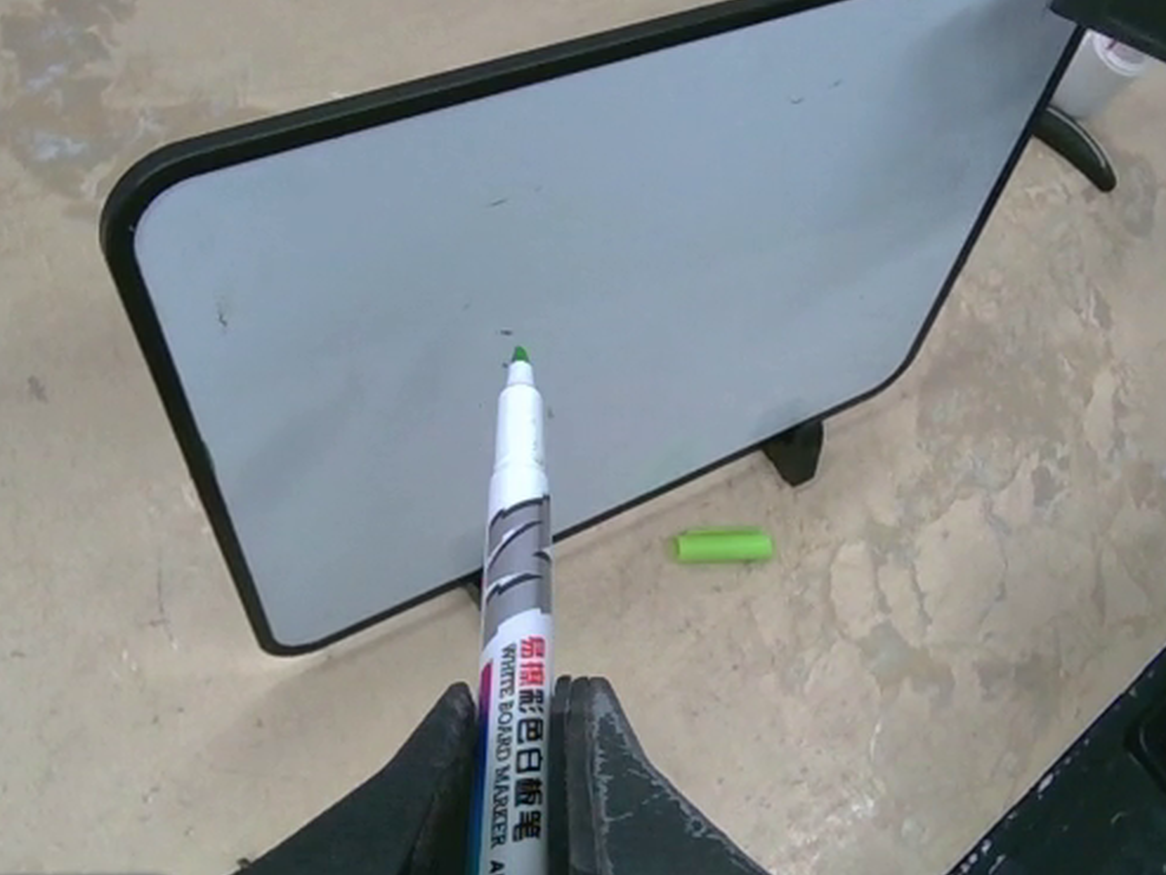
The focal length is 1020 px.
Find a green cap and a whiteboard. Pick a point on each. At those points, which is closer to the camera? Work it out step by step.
Green cap: pixel (709, 545), depth ≈ 42.7 cm
Whiteboard: pixel (673, 199), depth ≈ 27.5 cm
Depths: 27.5 < 42.7
Closer: whiteboard
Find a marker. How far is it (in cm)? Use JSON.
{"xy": [520, 647], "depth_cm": 13.7}
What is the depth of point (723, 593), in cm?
43.2
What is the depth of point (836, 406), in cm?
44.5
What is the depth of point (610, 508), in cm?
40.3
